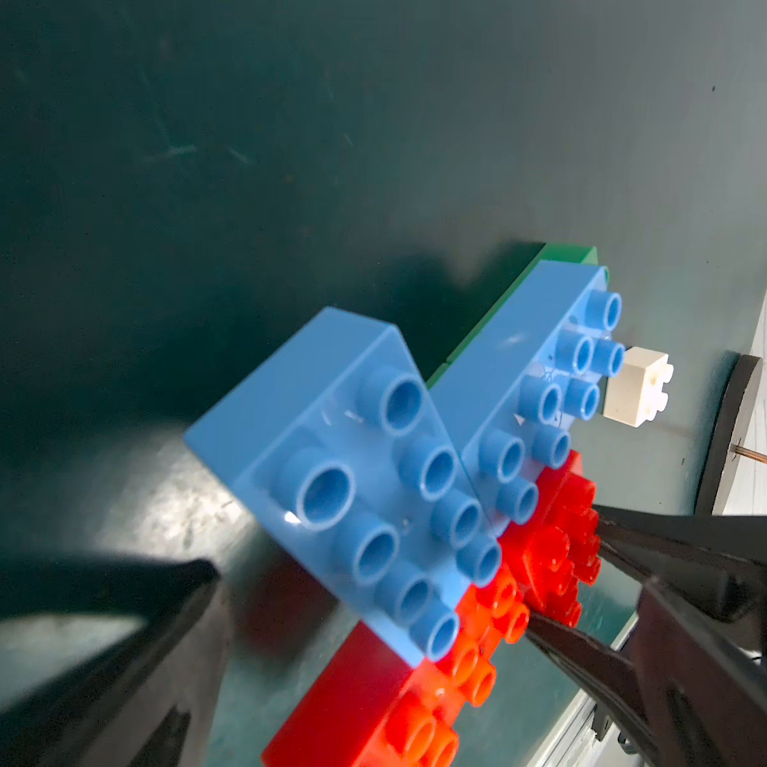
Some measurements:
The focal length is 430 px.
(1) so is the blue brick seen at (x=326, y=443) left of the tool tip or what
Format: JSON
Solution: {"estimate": true}
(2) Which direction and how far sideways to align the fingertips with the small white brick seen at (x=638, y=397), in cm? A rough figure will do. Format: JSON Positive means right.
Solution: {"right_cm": 10}
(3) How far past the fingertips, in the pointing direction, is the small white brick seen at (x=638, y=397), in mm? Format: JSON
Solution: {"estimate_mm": 129}
